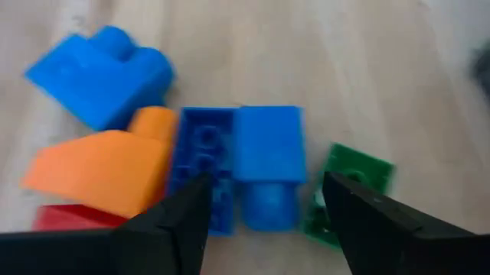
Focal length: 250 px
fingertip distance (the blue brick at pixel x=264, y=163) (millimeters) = 8
